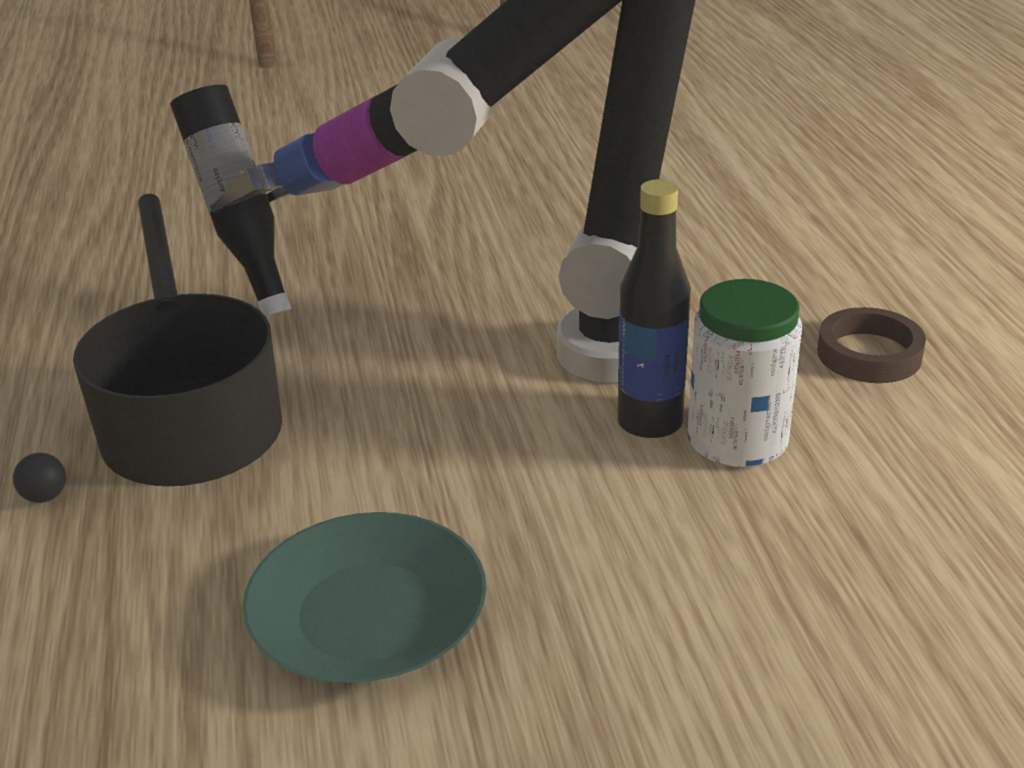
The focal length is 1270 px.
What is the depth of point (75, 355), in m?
1.099
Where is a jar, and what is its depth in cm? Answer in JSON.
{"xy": [743, 372], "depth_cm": 103.4}
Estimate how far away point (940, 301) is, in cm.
131.3
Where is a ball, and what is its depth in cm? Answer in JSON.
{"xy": [39, 477], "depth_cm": 105.8}
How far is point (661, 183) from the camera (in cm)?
103.5
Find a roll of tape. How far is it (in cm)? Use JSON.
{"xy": [868, 363], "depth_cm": 118.4}
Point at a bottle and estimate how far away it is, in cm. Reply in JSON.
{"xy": [217, 173], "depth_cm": 124.7}
